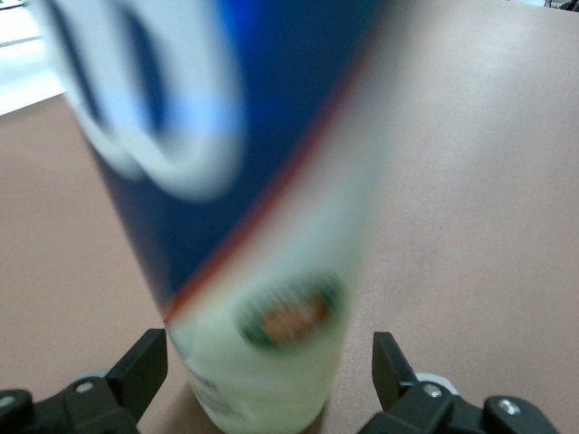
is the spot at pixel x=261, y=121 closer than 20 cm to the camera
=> yep
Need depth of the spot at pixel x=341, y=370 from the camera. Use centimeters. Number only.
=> 19.7
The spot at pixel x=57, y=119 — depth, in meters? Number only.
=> 0.377
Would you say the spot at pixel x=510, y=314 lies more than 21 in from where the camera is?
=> nope
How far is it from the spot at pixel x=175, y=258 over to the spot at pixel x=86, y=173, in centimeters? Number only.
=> 27.4
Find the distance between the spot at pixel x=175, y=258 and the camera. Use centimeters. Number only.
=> 9.2
